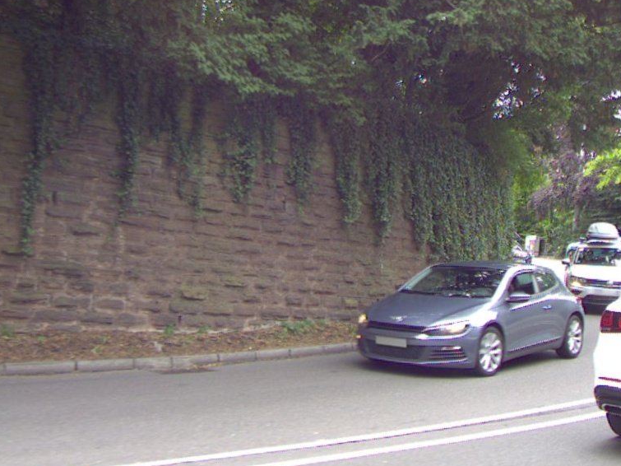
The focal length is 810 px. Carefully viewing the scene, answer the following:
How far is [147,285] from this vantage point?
11.0 m

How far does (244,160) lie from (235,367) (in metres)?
3.45

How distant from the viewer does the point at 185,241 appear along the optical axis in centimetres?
1146

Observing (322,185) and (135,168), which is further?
(322,185)

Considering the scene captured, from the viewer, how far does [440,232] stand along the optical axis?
16629mm

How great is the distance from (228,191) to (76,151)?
247 cm

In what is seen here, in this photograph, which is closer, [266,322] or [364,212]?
[266,322]

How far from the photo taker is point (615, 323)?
5.75 m

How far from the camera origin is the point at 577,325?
6.04 m

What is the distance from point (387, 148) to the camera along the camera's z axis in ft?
48.8

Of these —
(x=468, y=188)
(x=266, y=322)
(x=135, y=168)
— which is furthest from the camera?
(x=468, y=188)

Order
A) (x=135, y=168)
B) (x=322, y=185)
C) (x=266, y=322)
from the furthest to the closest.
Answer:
1. (x=322, y=185)
2. (x=266, y=322)
3. (x=135, y=168)

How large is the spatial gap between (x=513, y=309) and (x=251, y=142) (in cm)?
444

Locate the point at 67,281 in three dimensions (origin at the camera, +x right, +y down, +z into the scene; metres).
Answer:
(-3.17, 0.62, 10.29)

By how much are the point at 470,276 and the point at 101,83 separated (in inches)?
250

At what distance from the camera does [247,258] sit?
1220 centimetres

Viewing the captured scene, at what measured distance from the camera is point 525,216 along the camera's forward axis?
56.1m

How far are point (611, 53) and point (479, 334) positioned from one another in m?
5.70

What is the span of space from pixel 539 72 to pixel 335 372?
26.0 feet

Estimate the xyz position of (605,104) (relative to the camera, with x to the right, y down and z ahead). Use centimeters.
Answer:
(840, -355, 2435)

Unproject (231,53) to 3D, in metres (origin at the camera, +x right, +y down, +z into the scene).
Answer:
(-1.10, -2.37, 11.10)

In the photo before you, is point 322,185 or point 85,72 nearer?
point 85,72

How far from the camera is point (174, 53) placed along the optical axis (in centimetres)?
1059
